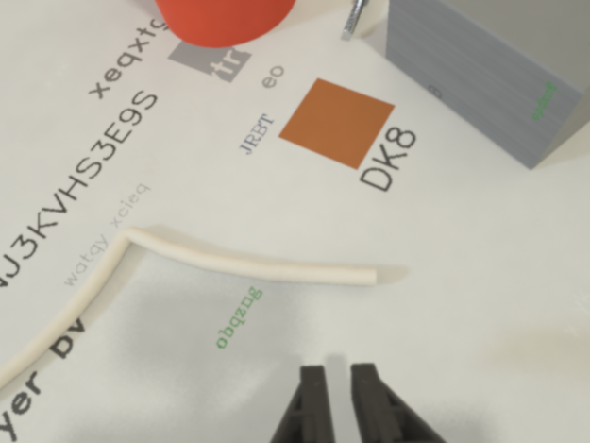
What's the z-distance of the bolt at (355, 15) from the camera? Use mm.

roughly 204 millimeters

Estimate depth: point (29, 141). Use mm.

roughly 208 millimeters

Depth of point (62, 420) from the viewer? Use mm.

roughly 153 millimeters

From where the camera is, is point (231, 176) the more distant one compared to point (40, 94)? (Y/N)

N

